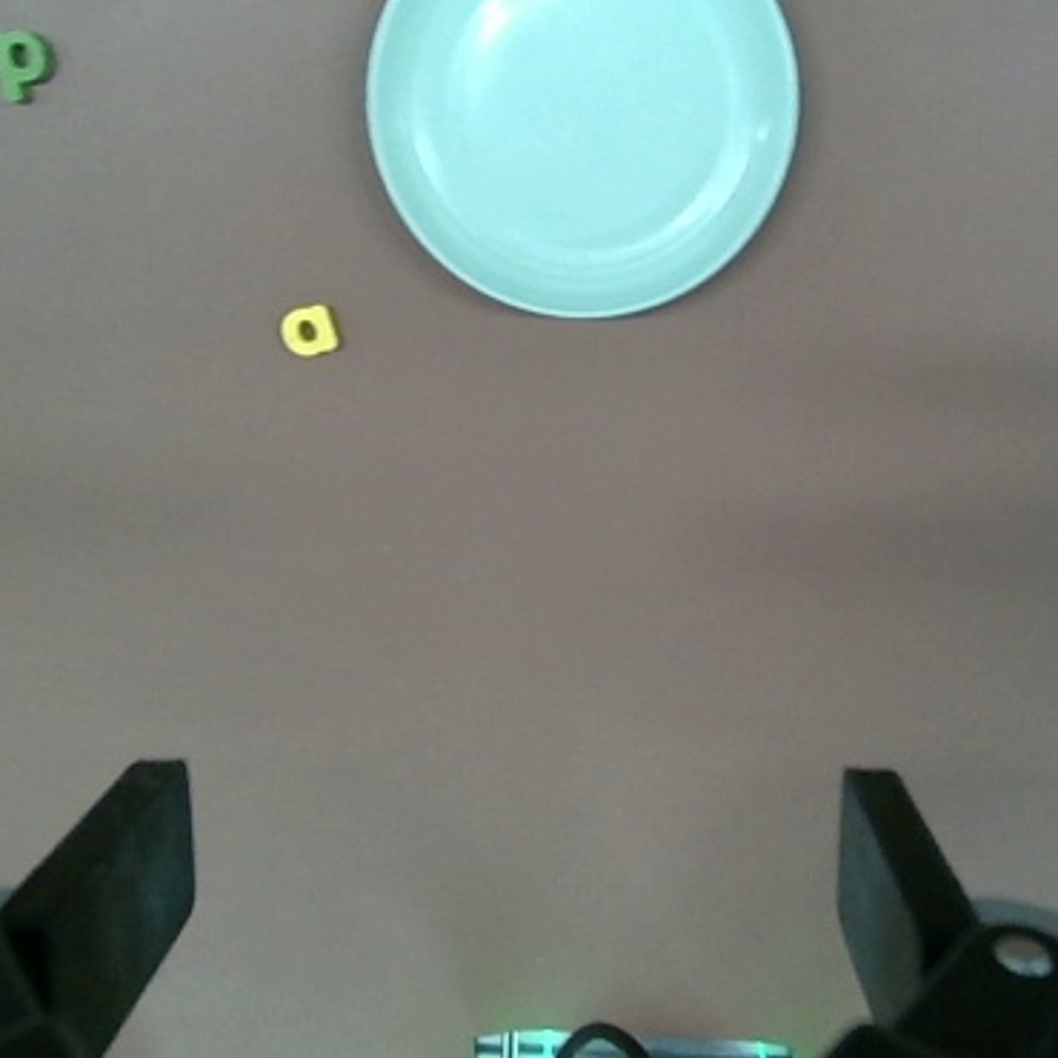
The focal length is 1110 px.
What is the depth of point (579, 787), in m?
0.632
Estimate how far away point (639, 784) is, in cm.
63.1
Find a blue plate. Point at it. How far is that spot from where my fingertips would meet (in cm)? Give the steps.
Where the fingertips would meet: pixel (526, 793), depth ≈ 16.4 cm
Blue plate: pixel (581, 58), depth ≈ 52.6 cm
Forward = object depth - fingertip depth = 52.6 - 16.4 = 36.2 cm
Right of the fingertips ≈ 0.3 cm
Down from the fingertips ≈ -21.8 cm
Distance = √(forward² + right² + down²) = √(36.2² + 0.3² + (-21.8)²) = 42.3 cm
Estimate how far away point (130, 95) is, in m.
0.540
